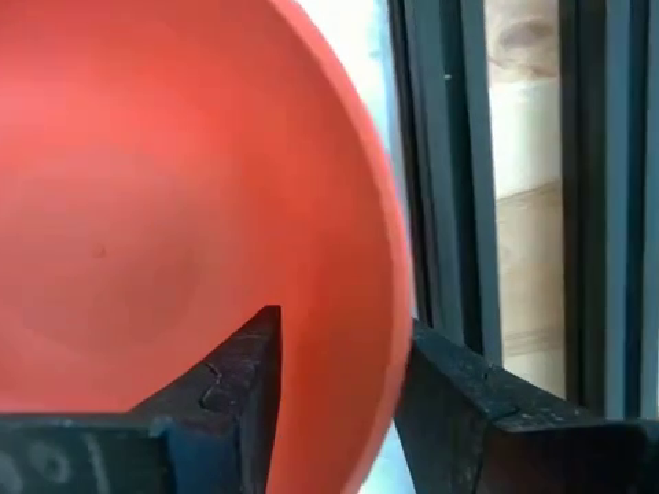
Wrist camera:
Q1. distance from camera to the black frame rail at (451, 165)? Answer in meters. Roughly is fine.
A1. 0.16 m

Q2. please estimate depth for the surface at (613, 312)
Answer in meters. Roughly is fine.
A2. 0.18 m

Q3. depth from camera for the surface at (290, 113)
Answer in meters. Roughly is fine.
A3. 0.09 m

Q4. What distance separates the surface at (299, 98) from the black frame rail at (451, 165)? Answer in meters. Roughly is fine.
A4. 0.09 m

